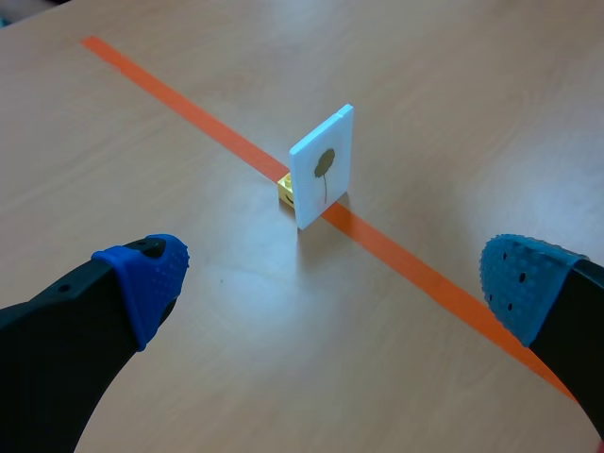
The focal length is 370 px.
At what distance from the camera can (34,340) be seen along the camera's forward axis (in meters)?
0.064

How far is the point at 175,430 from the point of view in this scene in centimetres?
21.5

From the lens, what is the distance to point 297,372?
0.232 m

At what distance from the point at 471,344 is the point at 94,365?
22.9 centimetres

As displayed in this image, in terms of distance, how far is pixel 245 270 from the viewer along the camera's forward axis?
268mm

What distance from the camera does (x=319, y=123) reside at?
34.5 centimetres

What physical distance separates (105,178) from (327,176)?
0.618 ft

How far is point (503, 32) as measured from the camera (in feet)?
1.399

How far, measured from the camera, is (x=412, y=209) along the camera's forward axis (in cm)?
29.6

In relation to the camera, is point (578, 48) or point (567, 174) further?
point (578, 48)

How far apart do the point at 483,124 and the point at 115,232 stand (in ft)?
1.103

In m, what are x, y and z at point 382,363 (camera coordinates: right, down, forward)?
(0.049, 0.083, 0.236)

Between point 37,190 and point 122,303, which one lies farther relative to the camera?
point 37,190

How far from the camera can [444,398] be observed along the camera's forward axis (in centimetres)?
22.5

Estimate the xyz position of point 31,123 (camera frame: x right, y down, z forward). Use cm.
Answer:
(-25.5, -10.3, 34.2)

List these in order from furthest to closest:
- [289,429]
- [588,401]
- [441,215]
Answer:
[441,215] → [289,429] → [588,401]

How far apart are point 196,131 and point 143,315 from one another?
27.8 cm
